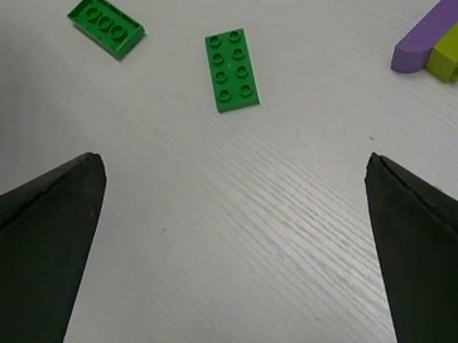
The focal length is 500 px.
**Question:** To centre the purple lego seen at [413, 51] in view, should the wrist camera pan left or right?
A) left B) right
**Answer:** B

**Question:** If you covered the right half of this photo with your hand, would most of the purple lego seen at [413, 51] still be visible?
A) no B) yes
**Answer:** A

